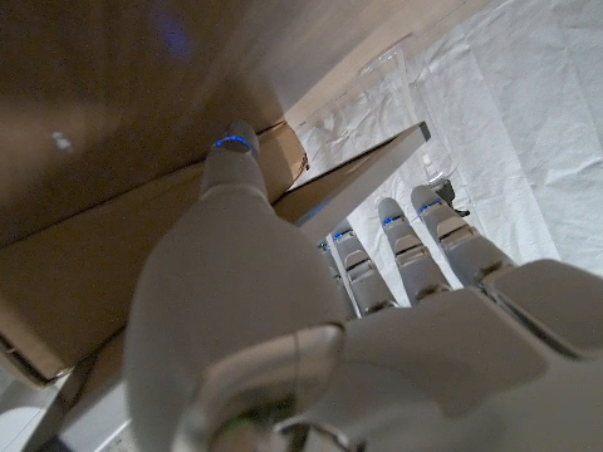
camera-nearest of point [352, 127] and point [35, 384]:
Point [35, 384].
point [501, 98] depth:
540 mm.
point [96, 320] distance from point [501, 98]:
692 mm.
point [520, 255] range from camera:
645 mm.
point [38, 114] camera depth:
67 mm.
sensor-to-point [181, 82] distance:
93 mm.
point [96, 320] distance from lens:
158 mm.
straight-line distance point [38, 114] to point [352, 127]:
756 mm.
